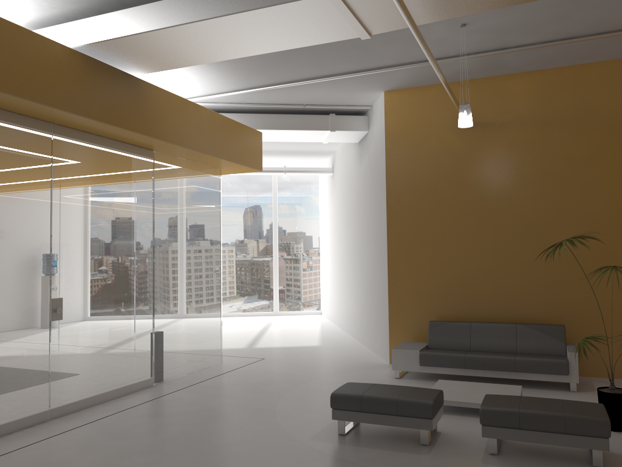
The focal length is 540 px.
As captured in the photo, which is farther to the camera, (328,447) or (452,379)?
(452,379)

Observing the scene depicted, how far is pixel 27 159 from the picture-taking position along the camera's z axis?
575cm

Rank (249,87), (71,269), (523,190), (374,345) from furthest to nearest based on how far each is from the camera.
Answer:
(374,345), (249,87), (523,190), (71,269)

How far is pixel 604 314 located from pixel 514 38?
158 inches

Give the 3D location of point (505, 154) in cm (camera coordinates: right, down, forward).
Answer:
(295, -121, 820)

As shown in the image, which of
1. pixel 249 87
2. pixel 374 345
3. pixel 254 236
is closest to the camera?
pixel 249 87

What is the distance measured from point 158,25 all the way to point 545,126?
5660 mm

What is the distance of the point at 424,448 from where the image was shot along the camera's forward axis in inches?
191

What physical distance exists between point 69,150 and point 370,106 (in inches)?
215

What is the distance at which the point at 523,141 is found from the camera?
8102 millimetres

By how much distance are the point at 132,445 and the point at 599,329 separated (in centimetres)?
632

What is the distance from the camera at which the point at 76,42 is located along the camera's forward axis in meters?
5.83

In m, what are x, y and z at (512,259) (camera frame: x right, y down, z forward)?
(3.04, 0.40, 8.10)

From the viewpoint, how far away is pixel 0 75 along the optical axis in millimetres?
4944

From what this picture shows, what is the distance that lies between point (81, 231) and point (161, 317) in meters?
1.86

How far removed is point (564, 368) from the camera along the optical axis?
679cm

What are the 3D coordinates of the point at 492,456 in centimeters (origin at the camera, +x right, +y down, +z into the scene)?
(156, 192, 463)

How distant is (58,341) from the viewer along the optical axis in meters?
6.05

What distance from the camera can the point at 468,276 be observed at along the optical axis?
27.4 feet

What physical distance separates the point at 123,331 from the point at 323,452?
342cm

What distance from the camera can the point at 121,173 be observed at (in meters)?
7.04

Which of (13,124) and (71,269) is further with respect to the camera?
(71,269)

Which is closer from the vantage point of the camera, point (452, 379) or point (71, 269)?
point (71, 269)
